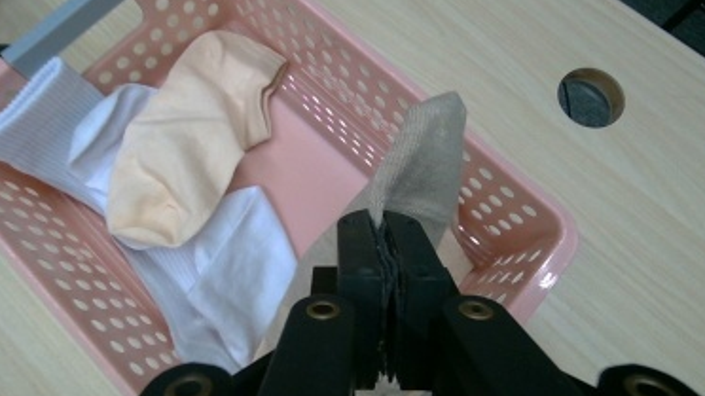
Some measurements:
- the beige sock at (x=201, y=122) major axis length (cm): 17
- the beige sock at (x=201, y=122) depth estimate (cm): 27
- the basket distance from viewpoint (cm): 29
